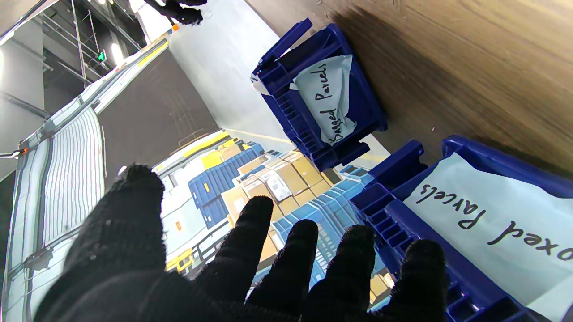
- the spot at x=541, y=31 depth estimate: 14.9 centimeters.
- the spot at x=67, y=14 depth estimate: 334.1 centimeters.
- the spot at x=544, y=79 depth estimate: 16.4 centimeters.
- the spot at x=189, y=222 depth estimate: 61.1 centimeters.
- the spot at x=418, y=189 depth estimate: 25.6 centimeters.
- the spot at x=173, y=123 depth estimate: 80.1 centimeters.
